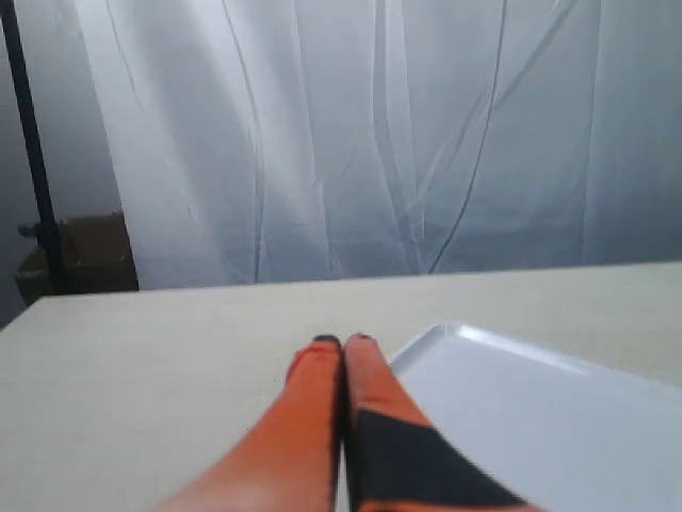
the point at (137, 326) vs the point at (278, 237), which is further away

the point at (278, 237)

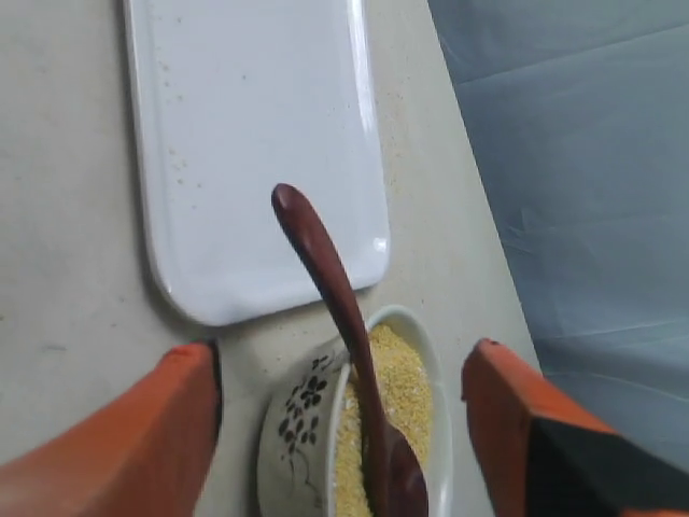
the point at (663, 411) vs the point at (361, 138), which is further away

the point at (663, 411)

